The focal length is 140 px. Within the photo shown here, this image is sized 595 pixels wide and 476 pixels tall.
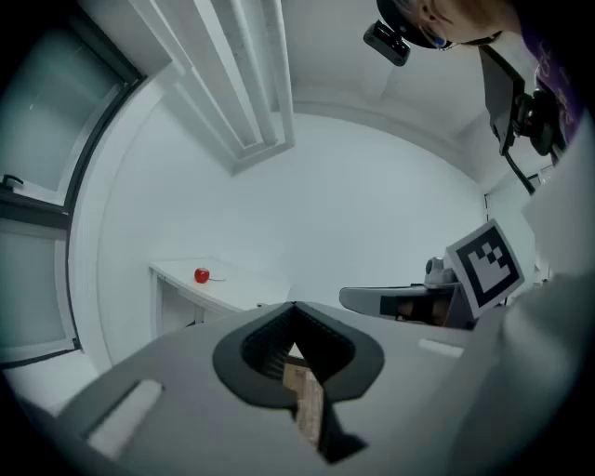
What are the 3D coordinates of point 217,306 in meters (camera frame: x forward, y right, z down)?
(0.557, -0.371, 0.322)

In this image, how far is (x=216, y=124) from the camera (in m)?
0.81

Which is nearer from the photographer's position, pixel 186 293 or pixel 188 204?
pixel 186 293

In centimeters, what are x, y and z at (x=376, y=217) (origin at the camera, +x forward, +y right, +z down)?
(114.0, 69.5, -17.5)

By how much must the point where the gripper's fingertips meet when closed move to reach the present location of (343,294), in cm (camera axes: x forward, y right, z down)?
(4.9, 4.8, 1.7)

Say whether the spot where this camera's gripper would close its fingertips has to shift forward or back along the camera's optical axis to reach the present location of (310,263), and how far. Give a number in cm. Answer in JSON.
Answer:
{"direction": "forward", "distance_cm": 102.4}

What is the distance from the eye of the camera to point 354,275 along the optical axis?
1.10 meters

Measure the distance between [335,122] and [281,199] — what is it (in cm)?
108.8

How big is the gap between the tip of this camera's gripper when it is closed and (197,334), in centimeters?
8.1

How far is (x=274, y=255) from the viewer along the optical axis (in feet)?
3.79

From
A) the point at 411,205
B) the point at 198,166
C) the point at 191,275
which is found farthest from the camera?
the point at 411,205

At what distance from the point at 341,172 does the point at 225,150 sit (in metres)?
1.06

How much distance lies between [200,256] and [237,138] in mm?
1143

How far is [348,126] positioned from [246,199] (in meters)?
1.33

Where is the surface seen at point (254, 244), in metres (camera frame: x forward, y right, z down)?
(1.173, -0.371, 0.063)

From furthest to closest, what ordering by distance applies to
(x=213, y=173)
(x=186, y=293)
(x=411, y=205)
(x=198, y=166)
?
(x=411, y=205), (x=213, y=173), (x=198, y=166), (x=186, y=293)

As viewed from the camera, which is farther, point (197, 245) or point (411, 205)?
point (411, 205)

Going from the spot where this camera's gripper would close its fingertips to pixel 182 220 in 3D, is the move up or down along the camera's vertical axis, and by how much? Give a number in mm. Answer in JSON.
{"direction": "up", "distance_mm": 162}

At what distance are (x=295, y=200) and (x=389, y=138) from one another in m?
1.30

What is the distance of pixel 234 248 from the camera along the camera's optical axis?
1.18 metres

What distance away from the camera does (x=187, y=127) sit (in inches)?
23.41

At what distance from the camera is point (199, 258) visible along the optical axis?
102.6 cm

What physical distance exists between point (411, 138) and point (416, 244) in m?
1.35

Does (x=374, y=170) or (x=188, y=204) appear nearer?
(x=188, y=204)

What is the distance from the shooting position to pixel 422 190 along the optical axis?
1137mm

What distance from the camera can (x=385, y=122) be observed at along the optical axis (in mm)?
1281

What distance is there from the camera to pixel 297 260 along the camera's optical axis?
3.742 feet
